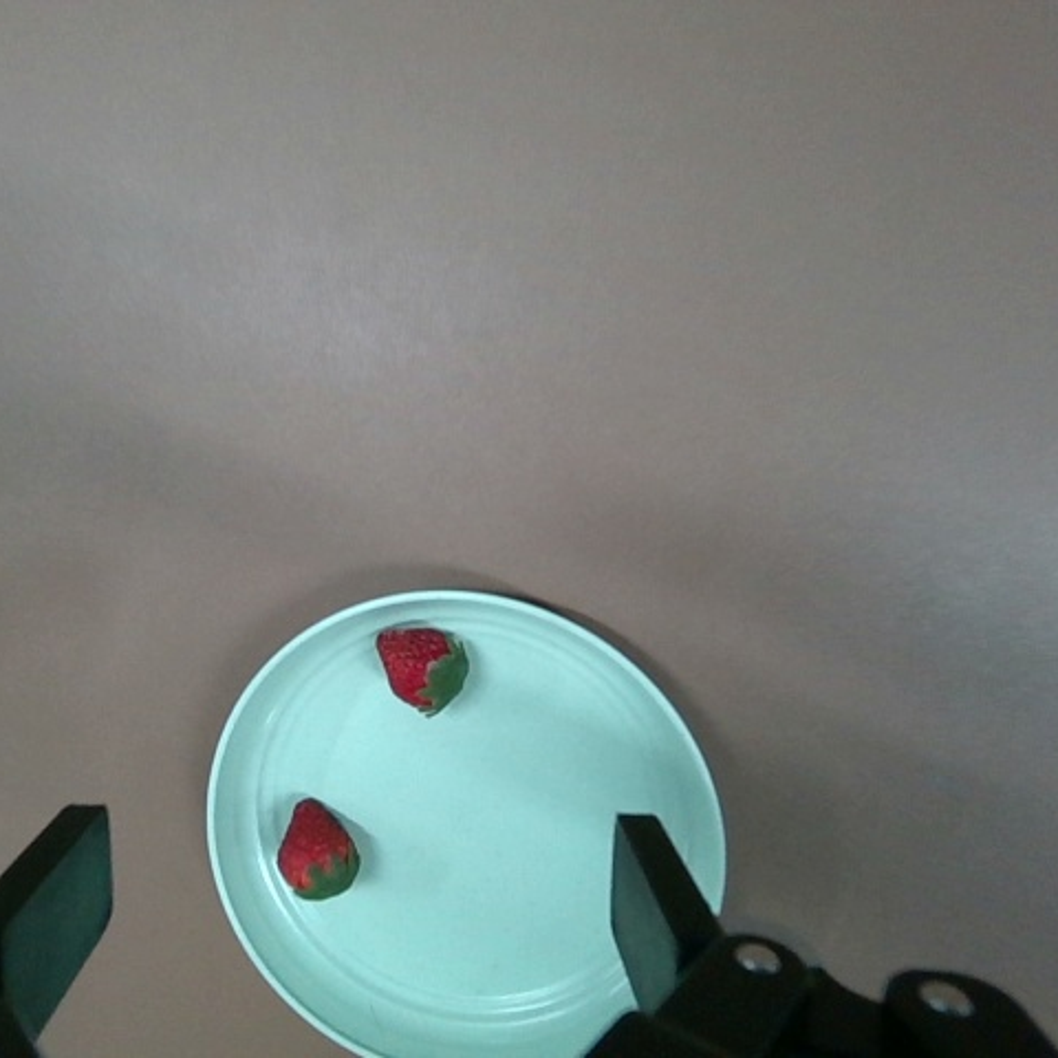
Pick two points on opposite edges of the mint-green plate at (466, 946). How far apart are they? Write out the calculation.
Real size ≈ 19.8 cm
Opposite edges: (208, 824), (721, 824)
Apparent size = 721 - 208 = 513 px
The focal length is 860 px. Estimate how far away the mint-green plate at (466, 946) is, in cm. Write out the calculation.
Depth = focal length × real size / apparent size = 860 × 19.8 / 513 = 33.2 cm
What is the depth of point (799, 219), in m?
0.298
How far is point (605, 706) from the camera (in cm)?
32.7
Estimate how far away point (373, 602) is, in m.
0.317
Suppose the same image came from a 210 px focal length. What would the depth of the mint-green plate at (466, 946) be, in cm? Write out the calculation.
Depth = focal length × real size / apparent size = 210 × 19.8 / 513 = 8.1 cm
